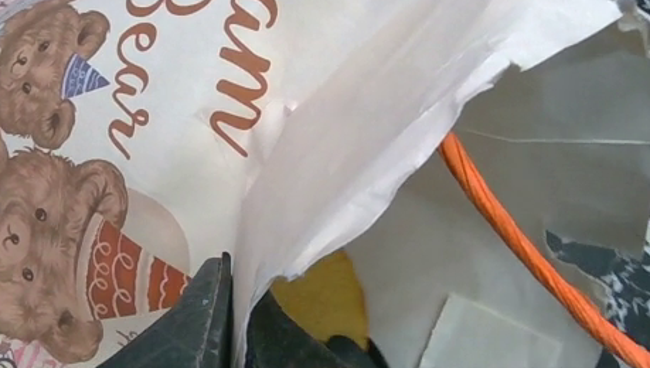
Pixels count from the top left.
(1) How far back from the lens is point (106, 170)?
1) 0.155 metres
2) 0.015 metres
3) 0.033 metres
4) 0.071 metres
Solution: 1
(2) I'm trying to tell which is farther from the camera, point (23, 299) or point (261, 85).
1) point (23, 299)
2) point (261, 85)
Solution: 1
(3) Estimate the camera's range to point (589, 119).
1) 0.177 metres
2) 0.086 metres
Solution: 1
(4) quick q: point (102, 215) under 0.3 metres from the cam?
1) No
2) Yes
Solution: 2
